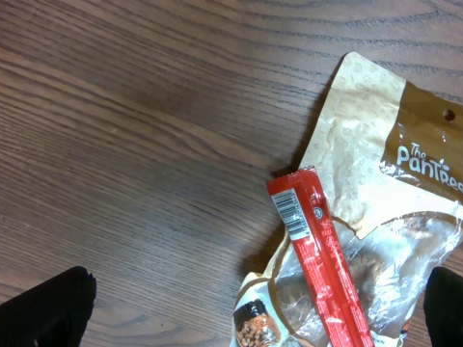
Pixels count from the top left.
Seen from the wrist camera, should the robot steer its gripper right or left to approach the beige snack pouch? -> right
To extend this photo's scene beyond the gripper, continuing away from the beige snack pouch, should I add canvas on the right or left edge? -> left
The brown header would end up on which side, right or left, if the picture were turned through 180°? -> left
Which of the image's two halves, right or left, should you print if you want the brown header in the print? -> right
